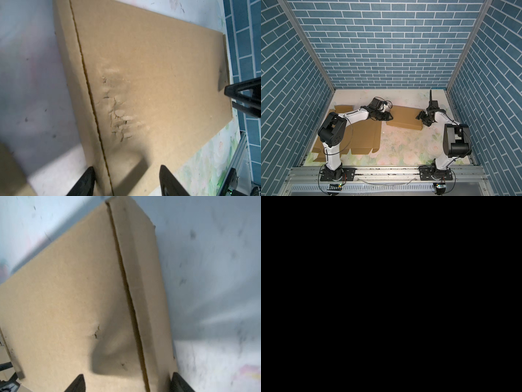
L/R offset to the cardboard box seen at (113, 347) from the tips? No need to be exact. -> Best guess: 8 mm to the left.
